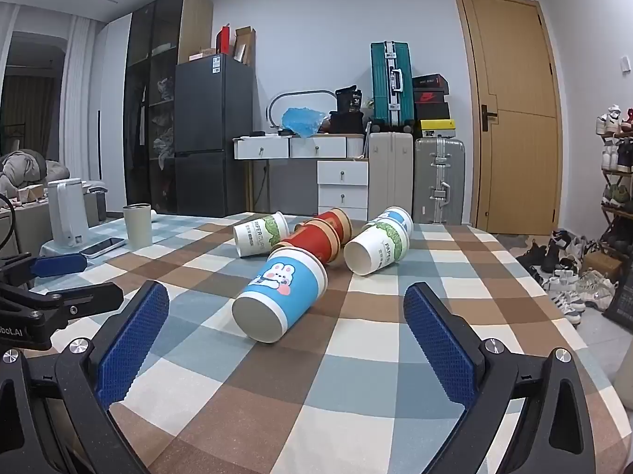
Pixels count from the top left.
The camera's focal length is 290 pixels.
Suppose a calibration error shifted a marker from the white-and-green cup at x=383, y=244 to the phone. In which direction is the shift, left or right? left
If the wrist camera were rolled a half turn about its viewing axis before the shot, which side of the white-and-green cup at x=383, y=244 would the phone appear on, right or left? right
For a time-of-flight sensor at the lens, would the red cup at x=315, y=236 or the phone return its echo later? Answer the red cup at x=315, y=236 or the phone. the phone
